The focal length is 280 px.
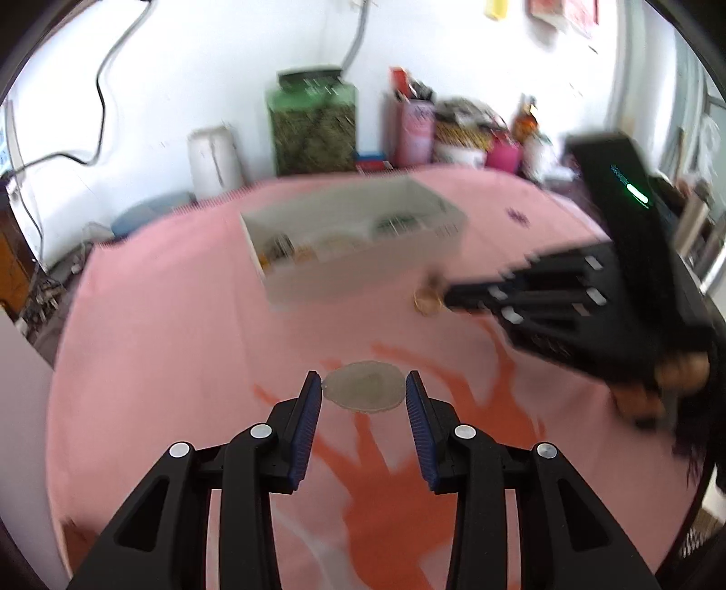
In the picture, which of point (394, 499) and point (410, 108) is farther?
point (410, 108)

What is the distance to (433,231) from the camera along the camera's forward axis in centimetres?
22.1

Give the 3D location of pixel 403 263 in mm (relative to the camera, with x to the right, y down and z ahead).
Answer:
(32, -38, 229)

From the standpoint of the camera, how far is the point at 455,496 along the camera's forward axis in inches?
4.75

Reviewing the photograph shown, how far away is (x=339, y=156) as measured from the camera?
328 mm

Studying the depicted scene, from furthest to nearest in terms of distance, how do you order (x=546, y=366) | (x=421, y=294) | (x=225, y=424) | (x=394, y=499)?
(x=421, y=294) → (x=546, y=366) → (x=225, y=424) → (x=394, y=499)

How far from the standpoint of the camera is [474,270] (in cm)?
24.3

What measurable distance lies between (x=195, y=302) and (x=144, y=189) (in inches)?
11.17

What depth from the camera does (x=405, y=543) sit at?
0.104 meters

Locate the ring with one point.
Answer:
(428, 302)

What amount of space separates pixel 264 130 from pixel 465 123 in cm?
31.3

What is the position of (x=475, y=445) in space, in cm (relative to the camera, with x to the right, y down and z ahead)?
(3.1, 3.8, 6.7)

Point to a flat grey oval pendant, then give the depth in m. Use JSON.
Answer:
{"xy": [365, 386], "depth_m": 0.125}

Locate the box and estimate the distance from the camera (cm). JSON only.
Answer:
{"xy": [363, 276], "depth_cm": 21.6}

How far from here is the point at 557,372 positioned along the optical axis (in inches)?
6.68

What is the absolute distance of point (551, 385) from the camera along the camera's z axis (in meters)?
0.163

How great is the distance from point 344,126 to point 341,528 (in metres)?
0.394

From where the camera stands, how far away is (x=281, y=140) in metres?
0.305

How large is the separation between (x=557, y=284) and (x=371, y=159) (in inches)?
14.68

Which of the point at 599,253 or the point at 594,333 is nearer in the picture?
the point at 594,333
